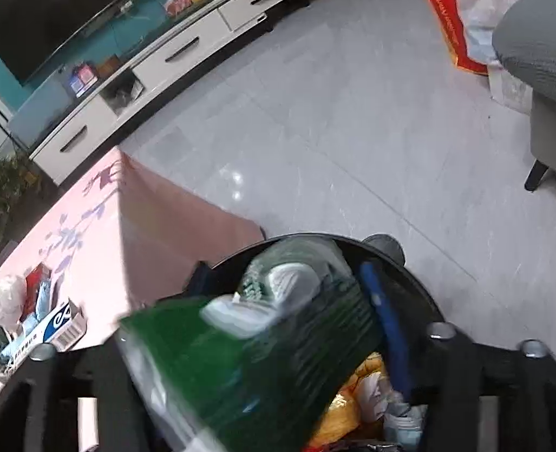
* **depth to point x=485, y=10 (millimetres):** 497
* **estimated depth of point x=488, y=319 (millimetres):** 481
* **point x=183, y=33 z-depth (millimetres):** 1590
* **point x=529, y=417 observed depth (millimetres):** 47
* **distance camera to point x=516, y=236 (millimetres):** 524
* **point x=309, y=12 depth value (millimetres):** 1705
